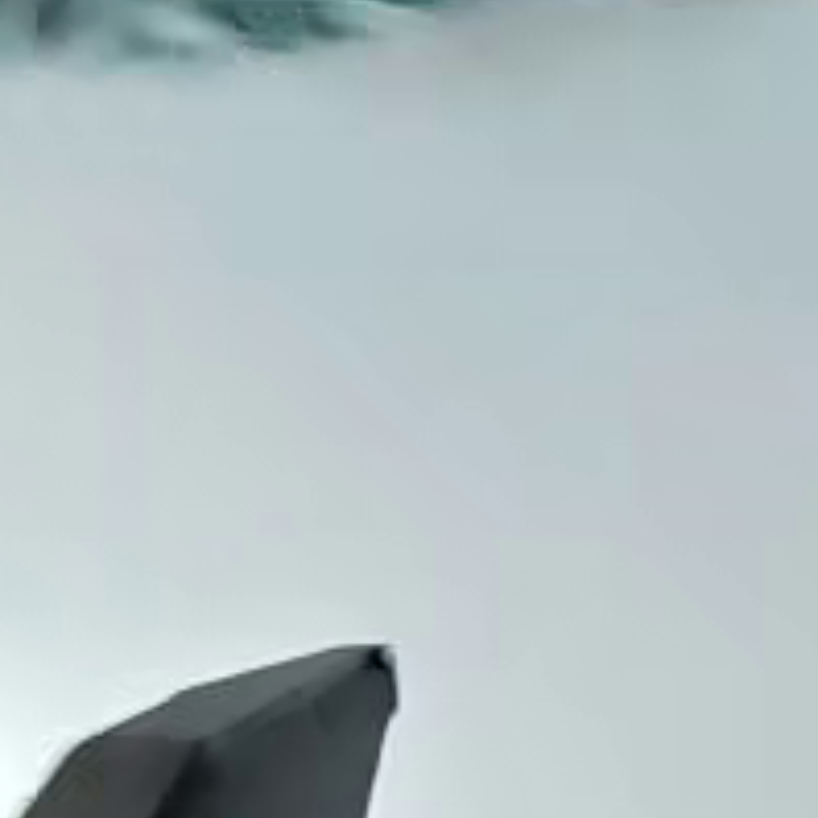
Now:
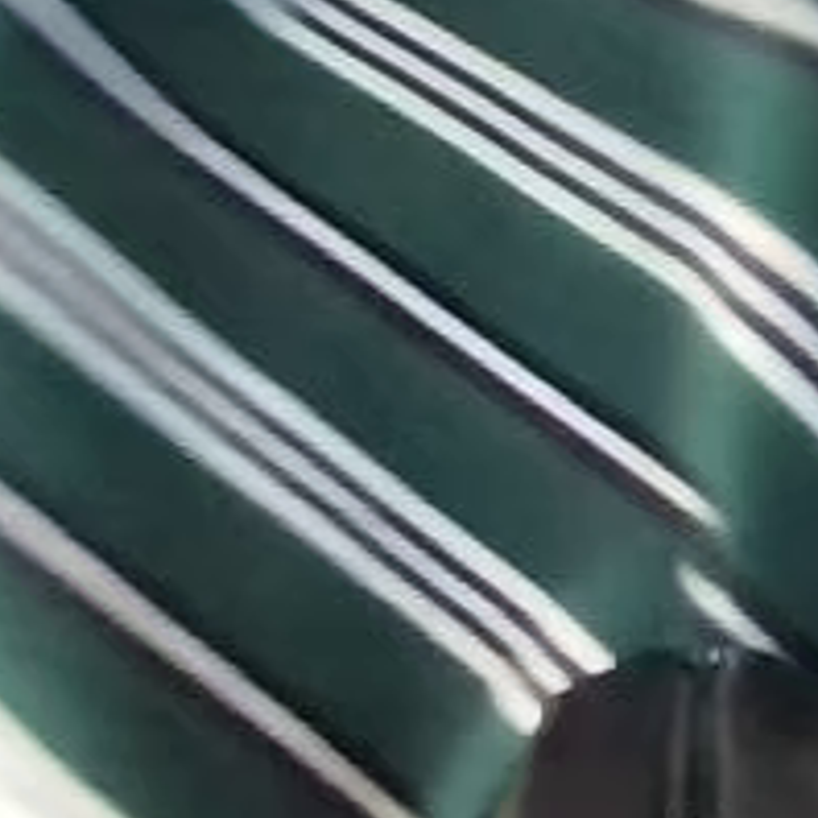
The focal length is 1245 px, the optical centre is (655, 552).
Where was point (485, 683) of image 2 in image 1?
out of view
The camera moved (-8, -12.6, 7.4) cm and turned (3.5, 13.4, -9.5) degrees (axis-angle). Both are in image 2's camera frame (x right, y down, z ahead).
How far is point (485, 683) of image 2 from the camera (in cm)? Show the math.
Match in image 1: out of view, so can't triangulate
Depth by eye ≈ 9.2 cm
